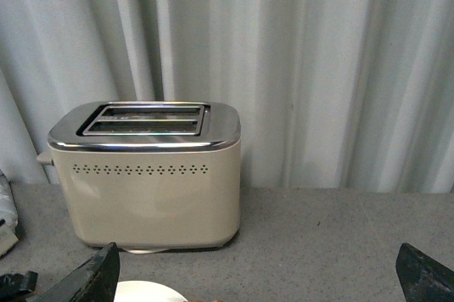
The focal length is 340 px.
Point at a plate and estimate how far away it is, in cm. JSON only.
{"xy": [135, 295], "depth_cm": 42.1}
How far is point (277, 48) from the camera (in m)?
0.551
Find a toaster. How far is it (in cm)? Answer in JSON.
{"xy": [148, 170], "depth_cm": 41.6}
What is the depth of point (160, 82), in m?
0.599
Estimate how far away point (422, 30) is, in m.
0.501
